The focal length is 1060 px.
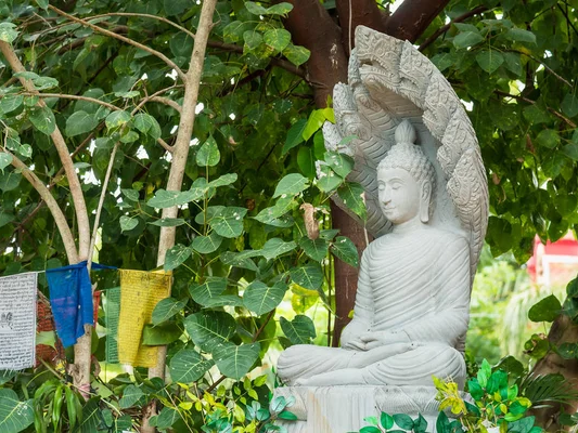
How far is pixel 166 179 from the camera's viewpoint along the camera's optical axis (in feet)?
18.9

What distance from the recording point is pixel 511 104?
217 inches

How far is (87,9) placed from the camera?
5353 millimetres

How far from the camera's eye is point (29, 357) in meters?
4.30

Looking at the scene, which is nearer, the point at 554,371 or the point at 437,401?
the point at 437,401

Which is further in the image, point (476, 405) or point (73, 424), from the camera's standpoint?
point (73, 424)

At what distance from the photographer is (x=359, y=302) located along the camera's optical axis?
4.02 metres

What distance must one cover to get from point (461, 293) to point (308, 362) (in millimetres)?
603

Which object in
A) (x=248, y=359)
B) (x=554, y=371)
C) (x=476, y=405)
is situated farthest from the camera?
(x=554, y=371)

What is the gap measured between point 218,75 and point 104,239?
1.17 metres

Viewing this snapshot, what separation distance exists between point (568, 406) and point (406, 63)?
92.0 inches

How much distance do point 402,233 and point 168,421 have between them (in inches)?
44.6

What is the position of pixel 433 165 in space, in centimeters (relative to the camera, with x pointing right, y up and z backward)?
(55, 20, -407)

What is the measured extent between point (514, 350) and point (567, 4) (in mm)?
8903

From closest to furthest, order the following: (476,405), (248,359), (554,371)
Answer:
(476,405)
(248,359)
(554,371)

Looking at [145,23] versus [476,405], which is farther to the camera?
[145,23]

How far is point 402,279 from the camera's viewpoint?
3863 mm

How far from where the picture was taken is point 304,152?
471cm

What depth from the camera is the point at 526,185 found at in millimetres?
6227

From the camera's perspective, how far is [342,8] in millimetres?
5456

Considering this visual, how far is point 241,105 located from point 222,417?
8.77ft

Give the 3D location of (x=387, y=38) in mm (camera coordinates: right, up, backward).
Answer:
(364, 659, -3924)

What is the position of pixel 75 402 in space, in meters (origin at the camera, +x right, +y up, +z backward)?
(-0.80, -0.69, -3.96)
